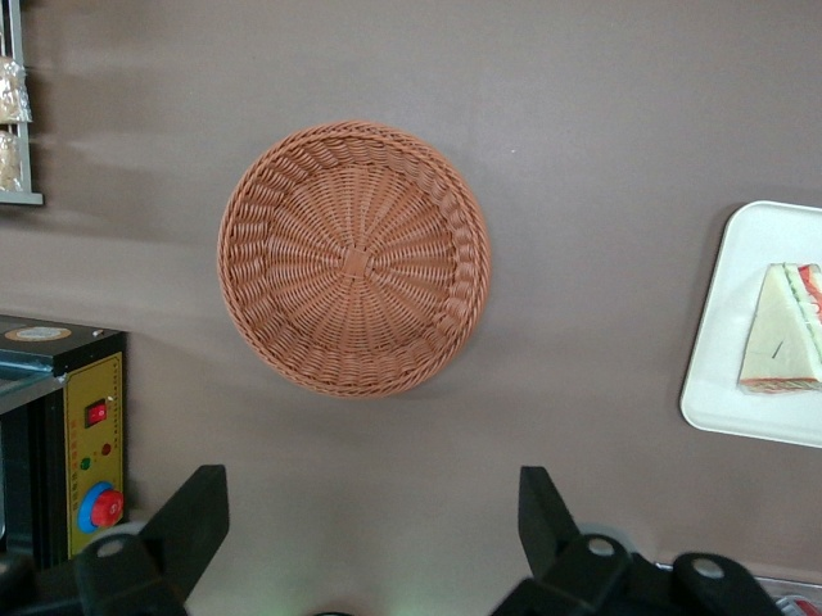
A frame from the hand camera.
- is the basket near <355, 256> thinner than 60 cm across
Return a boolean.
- True
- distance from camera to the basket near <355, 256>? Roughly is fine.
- 0.57 m.
